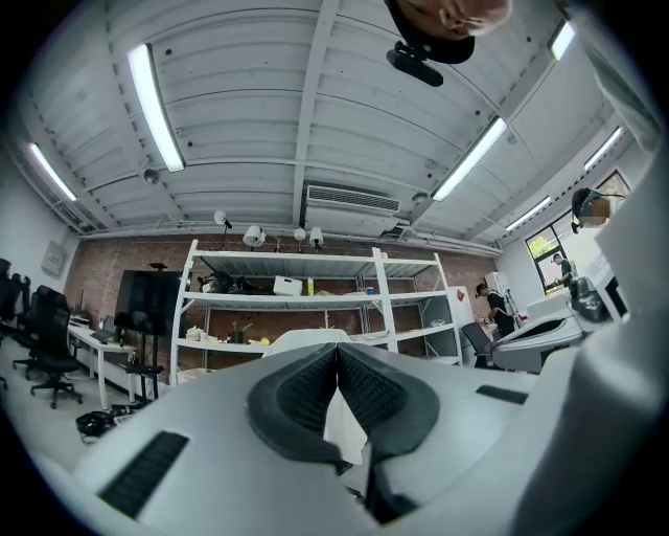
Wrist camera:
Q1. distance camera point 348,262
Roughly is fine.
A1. 173 centimeters

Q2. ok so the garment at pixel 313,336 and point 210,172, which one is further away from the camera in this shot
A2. Point 210,172

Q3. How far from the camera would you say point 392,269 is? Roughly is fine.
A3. 205 centimeters

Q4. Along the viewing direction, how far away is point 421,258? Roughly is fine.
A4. 278 centimeters

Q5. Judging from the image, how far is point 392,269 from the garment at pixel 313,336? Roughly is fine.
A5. 168 centimeters

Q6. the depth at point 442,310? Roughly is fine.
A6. 185 centimeters

